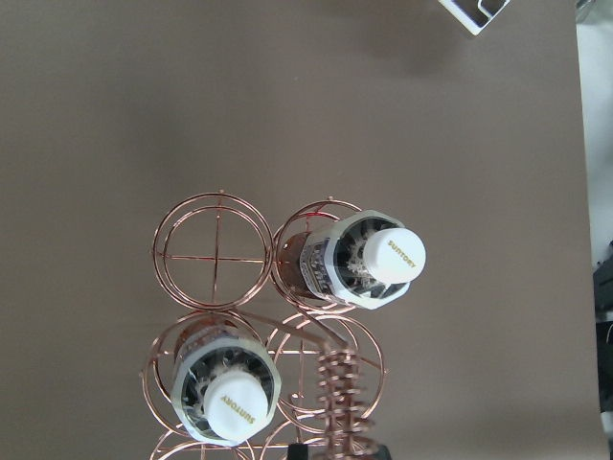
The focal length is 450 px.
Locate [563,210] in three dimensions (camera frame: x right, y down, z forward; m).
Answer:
(0.341, -0.030, 0.590)

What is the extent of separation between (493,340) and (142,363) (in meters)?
0.418

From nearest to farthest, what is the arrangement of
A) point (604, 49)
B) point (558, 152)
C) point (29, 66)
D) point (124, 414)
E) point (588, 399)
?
point (124, 414) < point (29, 66) < point (588, 399) < point (558, 152) < point (604, 49)

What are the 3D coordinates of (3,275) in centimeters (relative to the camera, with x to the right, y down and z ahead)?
(-32.9, 4.6, 48.1)

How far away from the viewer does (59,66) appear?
1.706 ft

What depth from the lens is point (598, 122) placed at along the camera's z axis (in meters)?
0.734

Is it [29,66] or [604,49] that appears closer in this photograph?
[29,66]

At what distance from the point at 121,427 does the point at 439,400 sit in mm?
362

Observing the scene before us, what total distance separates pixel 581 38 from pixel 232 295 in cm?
72.4

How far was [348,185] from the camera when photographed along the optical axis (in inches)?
21.77

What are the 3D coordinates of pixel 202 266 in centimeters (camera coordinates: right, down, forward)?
(-12.0, 3.9, 51.4)

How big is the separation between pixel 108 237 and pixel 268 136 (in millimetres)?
220

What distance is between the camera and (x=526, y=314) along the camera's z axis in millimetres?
564

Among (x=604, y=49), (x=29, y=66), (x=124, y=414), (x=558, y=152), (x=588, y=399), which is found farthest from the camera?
(x=604, y=49)

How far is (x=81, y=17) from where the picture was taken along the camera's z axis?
0.532 metres

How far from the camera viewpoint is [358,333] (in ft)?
1.743

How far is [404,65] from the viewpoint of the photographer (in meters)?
0.586

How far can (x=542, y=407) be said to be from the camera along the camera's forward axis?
55.0 centimetres

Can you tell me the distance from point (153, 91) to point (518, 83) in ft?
1.573

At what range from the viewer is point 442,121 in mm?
584

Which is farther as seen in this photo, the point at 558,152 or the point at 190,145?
the point at 558,152

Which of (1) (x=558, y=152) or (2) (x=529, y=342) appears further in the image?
(1) (x=558, y=152)

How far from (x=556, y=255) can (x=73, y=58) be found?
648 mm
